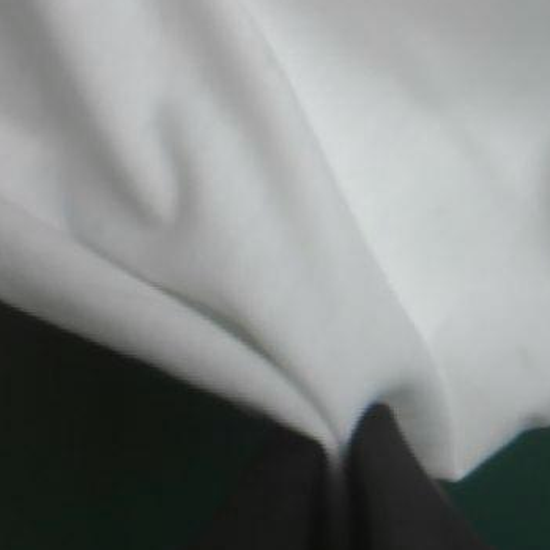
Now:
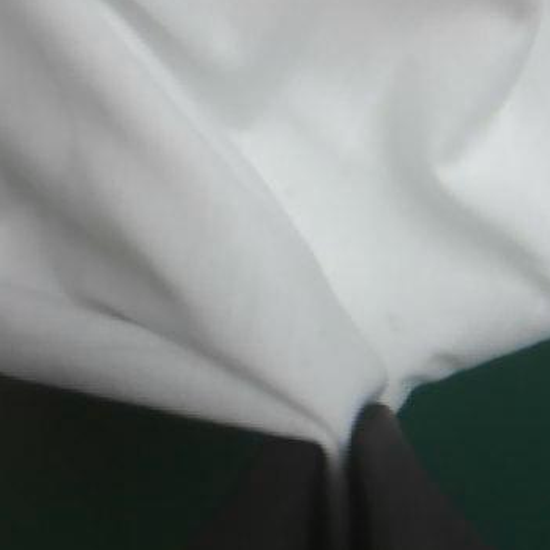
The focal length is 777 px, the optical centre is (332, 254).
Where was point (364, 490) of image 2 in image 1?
on the gripper
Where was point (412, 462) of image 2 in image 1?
on the gripper
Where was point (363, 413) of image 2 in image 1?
on the gripper
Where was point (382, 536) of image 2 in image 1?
on the gripper
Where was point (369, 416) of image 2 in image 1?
on the gripper
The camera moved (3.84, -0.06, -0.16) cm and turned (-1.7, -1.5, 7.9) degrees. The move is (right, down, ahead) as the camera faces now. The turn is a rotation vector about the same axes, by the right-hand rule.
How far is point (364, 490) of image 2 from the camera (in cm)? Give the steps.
In image 1: it moves with the camera, so can't triangulate
Depth ~ 9.0 cm
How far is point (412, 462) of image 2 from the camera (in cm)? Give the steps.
In image 1: it moves with the camera, so can't triangulate
Depth ~ 9.7 cm
